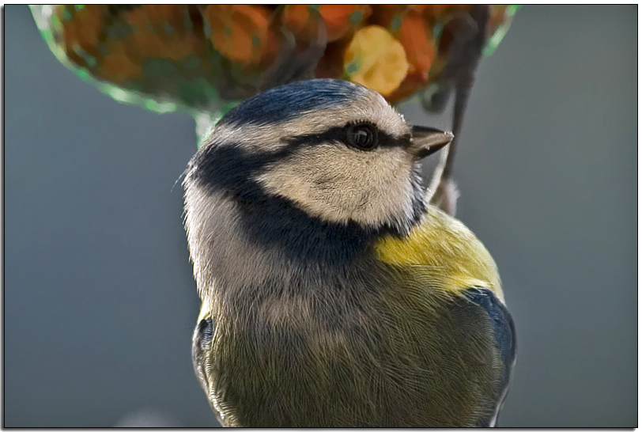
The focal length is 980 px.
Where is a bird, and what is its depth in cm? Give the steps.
Position in the image: (337, 271)
Endpoints: (239, 105), (432, 426)
Size in pixels = sqrt((432 - 239)^2 + (426 - 105)^2) = 375 px
Physical size ≈ 4.2 cm
Depth = focal length * physical size / size in pixels = 980 * 4.2 / 375 = 11.0 cm
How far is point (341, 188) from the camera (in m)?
0.109
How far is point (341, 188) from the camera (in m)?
0.109
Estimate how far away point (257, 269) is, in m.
0.110
